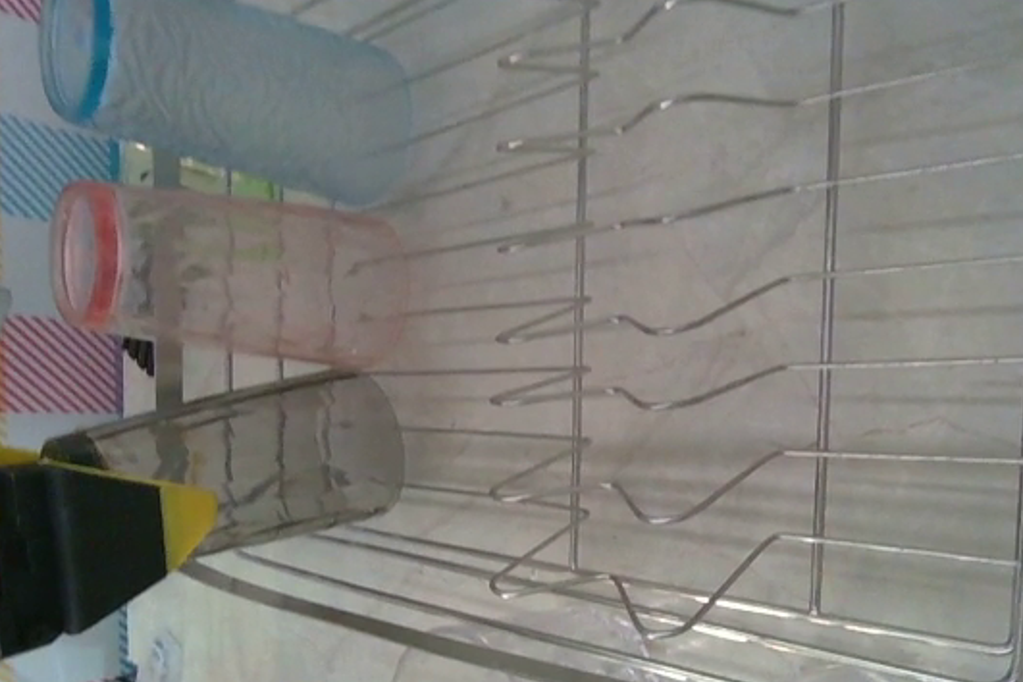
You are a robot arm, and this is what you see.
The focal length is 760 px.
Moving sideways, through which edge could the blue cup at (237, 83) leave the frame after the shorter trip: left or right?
left
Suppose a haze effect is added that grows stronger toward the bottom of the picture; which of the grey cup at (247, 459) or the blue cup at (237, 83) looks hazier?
the grey cup
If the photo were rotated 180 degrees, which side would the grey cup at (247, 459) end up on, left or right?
right
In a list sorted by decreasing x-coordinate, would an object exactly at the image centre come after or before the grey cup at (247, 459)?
before
